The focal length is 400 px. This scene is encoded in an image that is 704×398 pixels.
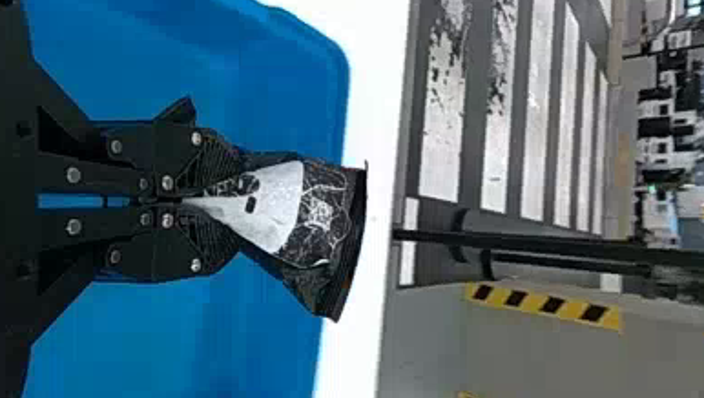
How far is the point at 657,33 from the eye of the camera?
6550 mm

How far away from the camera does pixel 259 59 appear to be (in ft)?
1.077

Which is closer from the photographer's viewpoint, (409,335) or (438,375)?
(409,335)

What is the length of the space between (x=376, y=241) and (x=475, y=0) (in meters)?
2.356

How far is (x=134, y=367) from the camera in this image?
28.5cm

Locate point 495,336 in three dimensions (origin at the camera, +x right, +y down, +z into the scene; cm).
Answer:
(79.5, 76.5, 215.6)

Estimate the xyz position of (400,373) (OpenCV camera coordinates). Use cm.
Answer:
(22.9, 82.3, 185.5)

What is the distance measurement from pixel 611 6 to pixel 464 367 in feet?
19.280

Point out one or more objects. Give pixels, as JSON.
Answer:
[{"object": "packet", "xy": [318, 216]}]

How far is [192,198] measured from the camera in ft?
0.561

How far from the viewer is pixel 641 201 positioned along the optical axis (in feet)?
25.338

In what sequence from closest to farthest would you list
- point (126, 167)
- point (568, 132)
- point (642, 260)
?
point (126, 167)
point (642, 260)
point (568, 132)

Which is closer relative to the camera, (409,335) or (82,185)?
(82,185)

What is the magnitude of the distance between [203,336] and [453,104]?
2081 mm

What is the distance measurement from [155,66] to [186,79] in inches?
0.91

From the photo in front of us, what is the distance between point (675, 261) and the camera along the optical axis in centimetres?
110.0

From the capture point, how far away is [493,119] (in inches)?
102.07

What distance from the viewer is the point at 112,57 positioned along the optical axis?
27.0 centimetres
